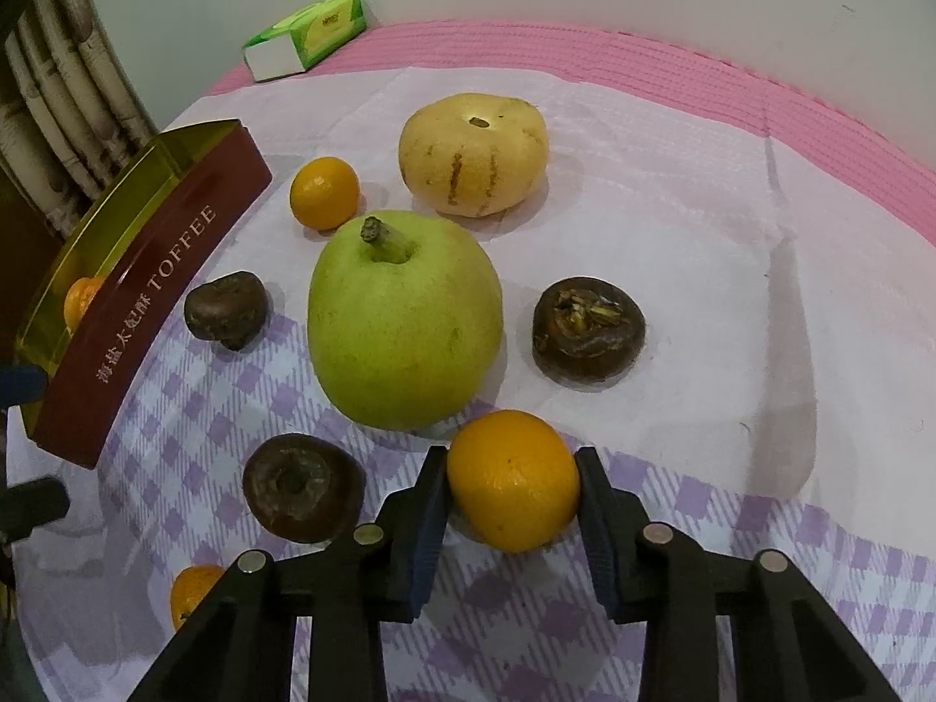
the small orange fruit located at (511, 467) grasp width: 1.3 in
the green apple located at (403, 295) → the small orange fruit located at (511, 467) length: 1.9 in
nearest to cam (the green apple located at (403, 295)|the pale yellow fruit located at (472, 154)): the green apple
